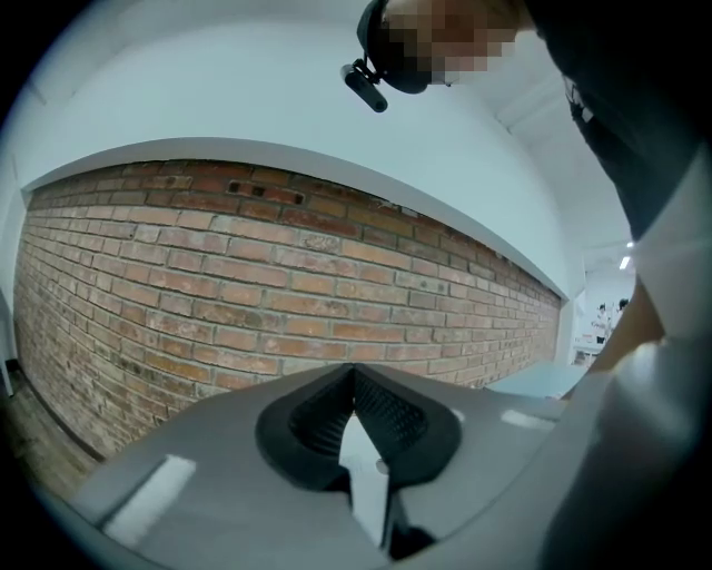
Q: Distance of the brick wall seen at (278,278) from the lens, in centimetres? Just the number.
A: 39.9
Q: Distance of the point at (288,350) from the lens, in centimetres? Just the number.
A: 39.5
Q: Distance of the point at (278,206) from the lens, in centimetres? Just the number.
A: 40.7
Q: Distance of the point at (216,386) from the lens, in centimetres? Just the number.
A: 32.4
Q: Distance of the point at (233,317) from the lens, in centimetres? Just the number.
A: 35.7
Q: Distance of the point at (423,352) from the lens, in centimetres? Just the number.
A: 52.4
